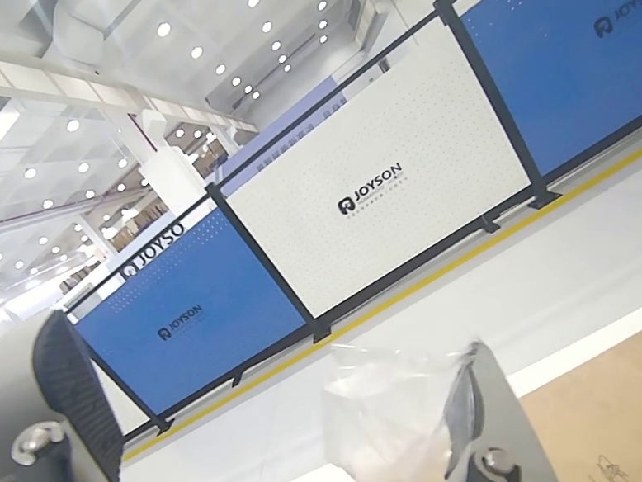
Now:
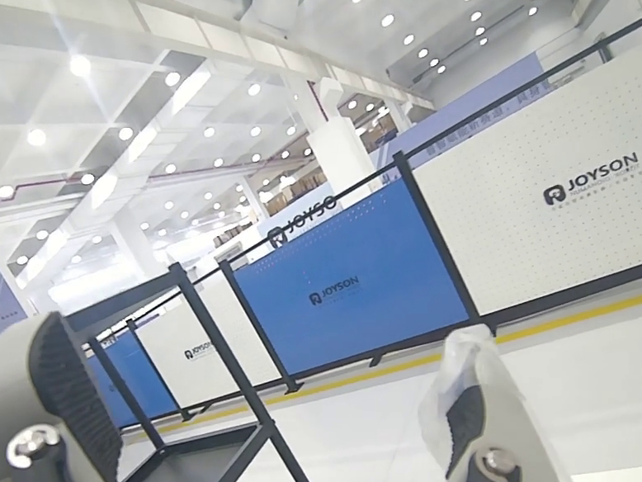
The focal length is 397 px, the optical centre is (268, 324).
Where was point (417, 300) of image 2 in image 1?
[262, 314]
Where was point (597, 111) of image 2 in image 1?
[368, 131]
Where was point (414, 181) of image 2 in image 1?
[229, 208]
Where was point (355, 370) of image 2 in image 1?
[219, 393]
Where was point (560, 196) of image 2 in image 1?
[351, 206]
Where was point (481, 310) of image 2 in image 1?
[314, 313]
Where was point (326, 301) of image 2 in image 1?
[175, 334]
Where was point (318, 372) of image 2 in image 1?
[185, 405]
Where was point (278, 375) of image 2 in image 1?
[146, 418]
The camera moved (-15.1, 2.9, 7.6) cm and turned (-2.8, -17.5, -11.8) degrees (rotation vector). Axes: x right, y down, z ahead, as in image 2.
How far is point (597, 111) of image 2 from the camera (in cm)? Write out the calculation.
Same point in image 1: (368, 131)
Lens distortion: too large to triangulate
Depth by eye ≈ 170.1 cm
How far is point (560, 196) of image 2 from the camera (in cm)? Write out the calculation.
Same point in image 1: (351, 206)
Lens distortion: too large to triangulate
Depth by eye ≈ 191.0 cm
